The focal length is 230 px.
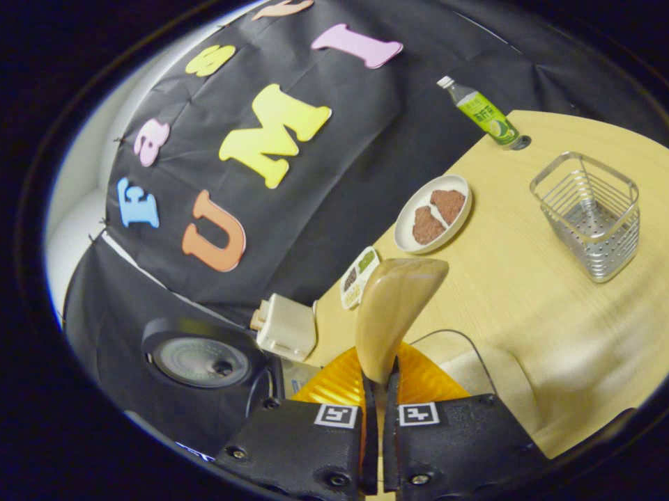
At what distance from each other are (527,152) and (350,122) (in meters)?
0.485

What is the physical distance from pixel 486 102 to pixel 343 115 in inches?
16.33

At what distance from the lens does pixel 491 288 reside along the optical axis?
242 mm

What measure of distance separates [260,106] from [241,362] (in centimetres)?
78.5

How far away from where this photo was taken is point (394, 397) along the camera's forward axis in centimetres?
7.2

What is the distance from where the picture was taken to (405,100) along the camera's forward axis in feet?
1.589

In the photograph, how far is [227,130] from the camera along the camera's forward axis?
0.605 metres

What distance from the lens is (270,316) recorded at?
22.21 inches

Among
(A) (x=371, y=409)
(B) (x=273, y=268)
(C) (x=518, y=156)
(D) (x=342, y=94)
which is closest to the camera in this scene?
(A) (x=371, y=409)

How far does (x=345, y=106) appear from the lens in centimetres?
53.0

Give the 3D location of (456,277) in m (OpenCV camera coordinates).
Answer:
(0.191, 0.050, 0.311)

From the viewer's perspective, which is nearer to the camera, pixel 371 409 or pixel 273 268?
pixel 371 409

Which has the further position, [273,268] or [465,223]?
[273,268]

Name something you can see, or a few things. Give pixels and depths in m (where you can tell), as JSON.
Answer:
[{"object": "empty chopstick holder", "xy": [587, 216]}, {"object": "wooden spoon", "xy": [392, 306], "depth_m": 0.082}, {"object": "wooden table", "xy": [542, 292], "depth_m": 0.168}]

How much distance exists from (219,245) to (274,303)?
1.285ft

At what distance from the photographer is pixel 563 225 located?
0.133m

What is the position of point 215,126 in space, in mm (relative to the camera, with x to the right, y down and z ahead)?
(-454, -491, 594)

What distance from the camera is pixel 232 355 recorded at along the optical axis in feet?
1.046
